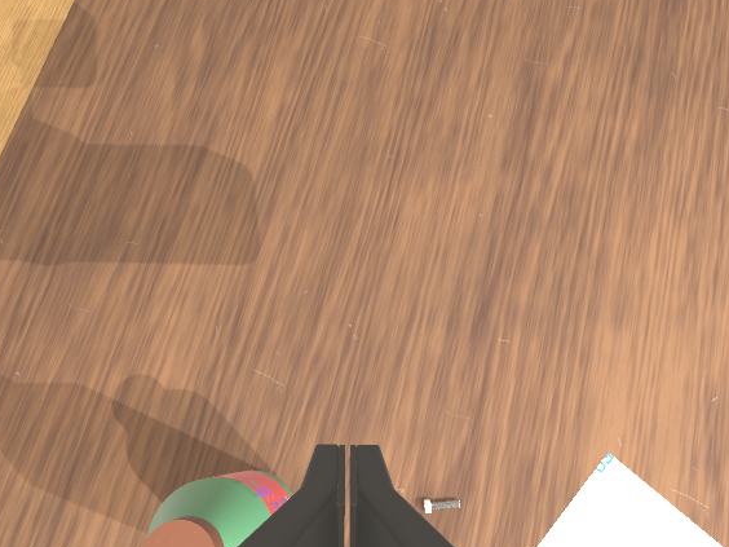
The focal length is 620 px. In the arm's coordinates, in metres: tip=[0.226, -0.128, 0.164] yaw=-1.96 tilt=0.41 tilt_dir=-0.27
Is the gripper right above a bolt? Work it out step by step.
Bolt: pixel (440, 504)
Spot straight below the gripper: (368, 459)
Offset right in the picture ≈ 0.041 m
Offset up in the picture ≈ -0.024 m
Picture right, in the arm's axes = (cos(yaw), sin(yaw)) = (cos(-1.96), sin(-1.96)) = (-0.379, -0.925)
Picture up, in the arm's axes = (-sin(yaw), cos(yaw)) = (0.925, -0.379)
Move = offset right * picture right + offset up * picture up = 0.041 * (-0.379, -0.925) + (-0.024) * (0.925, -0.379) = (-0.038, -0.029) m
New position = tip + move = (0.226, -0.128) + (-0.038, -0.029) = (0.188, -0.157) m
Length of the move = sqrt((-0.038)^2 + (-0.029)^2) = 0.048 m
Lined up (within 0.02 m)? 0.048 >= 0.02, so no
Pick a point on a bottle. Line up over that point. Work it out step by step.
Bottle: pixel (211, 517)
Spot straight below the gripper: (368, 459)
Offset right in the picture ≈ -0.063 m
Offset up in the picture ≈ -0.021 m
Picture right, in the arm's axes = (cos(yaw), sin(yaw)) = (cos(-1.96), sin(-1.96)) = (-0.379, -0.925)
Picture up, in the arm's axes = (-sin(yaw), cos(yaw)) = (0.925, -0.379)
Move = offset right * picture right + offset up * picture up = -0.063 * (-0.379, -0.925) + (-0.021) * (0.925, -0.379) = (0.004, 0.066) m
New position = tip + move = (0.226, -0.128) + (0.004, 0.066) = (0.230, -0.062) m
Length of the move = sqrt(0.004^2 + 0.066^2) = 0.066 m
Lined up before the move (within 0.02 m)? 0.066 >= 0.02, so no
